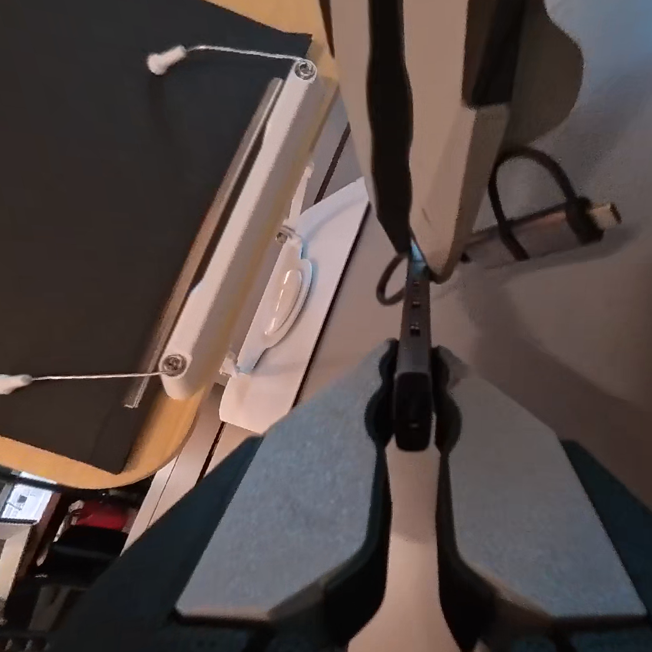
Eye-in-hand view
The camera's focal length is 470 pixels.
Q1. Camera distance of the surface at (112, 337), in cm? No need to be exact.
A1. Around 29 cm

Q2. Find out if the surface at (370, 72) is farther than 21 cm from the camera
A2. No

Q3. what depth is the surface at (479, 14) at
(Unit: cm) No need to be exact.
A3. Around 11 cm

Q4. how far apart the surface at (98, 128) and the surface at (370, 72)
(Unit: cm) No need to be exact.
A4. Around 22 cm

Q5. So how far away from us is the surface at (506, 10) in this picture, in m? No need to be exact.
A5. Around 0.10 m

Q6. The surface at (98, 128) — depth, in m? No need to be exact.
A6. Around 0.33 m

